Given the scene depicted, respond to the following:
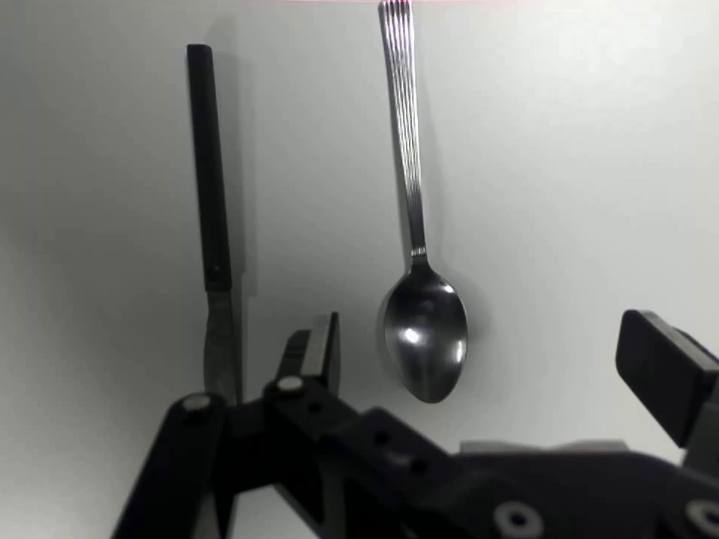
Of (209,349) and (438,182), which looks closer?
(438,182)

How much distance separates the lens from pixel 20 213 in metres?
0.277

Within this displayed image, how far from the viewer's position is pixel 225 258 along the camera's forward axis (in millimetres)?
267

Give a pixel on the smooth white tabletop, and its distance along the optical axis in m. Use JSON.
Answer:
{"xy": [541, 186], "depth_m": 0.250}

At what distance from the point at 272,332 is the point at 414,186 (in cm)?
10.3

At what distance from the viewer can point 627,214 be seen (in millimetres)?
250

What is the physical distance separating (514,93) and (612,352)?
13.6 centimetres

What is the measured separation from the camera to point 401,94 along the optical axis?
246 mm

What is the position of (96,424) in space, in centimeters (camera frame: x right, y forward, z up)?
(-14.2, 30.4, -8.4)

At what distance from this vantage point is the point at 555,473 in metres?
0.084

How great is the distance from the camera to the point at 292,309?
27.7cm

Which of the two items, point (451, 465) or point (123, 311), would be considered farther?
point (123, 311)

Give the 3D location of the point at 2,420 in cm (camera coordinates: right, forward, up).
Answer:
(-19.4, 30.8, -8.2)

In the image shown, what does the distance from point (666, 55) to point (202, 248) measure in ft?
0.739

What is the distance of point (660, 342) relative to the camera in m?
0.137

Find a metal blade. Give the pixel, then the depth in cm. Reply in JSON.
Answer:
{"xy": [220, 344], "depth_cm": 28.2}

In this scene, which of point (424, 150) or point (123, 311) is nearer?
point (424, 150)

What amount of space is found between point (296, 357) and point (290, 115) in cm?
15.1

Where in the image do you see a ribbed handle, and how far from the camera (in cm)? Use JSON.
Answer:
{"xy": [407, 120], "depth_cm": 24.8}

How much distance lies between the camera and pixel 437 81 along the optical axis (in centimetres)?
24.3
